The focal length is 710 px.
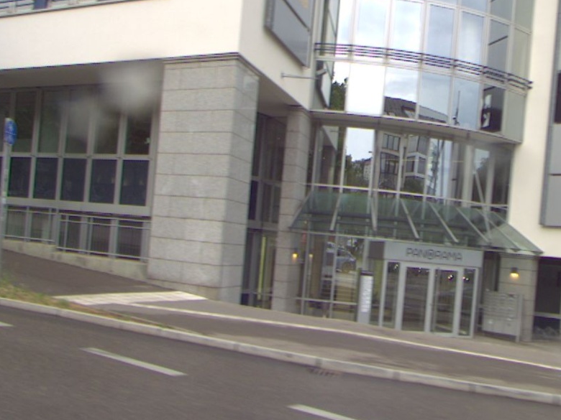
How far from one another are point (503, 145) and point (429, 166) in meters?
3.09

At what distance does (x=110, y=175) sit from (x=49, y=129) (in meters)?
3.67

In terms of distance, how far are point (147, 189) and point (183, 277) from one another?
4470 millimetres

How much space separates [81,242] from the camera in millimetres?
21243

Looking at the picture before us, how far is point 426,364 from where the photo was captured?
1069 centimetres

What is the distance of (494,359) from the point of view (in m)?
12.8

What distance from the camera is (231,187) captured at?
15760 millimetres

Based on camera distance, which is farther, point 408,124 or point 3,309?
point 408,124

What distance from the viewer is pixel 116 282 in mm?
16581

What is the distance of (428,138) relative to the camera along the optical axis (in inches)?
881

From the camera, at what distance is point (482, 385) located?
9.39 metres

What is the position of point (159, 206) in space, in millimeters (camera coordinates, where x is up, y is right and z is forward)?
(58, -2730, 16682)

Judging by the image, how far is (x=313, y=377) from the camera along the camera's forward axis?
898 centimetres

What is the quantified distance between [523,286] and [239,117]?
38.2 ft

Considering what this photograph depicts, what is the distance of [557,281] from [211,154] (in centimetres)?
1898

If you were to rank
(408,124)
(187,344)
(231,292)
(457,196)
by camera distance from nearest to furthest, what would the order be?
1. (187,344)
2. (231,292)
3. (408,124)
4. (457,196)

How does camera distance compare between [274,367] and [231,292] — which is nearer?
[274,367]

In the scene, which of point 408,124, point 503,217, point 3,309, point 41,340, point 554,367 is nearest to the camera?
point 41,340

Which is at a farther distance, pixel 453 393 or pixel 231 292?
pixel 231 292

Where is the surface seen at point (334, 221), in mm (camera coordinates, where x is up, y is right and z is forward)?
(-323, 1600, 20644)

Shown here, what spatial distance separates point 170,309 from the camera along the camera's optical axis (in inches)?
535

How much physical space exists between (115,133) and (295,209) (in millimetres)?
7852

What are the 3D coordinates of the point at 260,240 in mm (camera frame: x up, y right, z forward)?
(-967, -585, 23449)
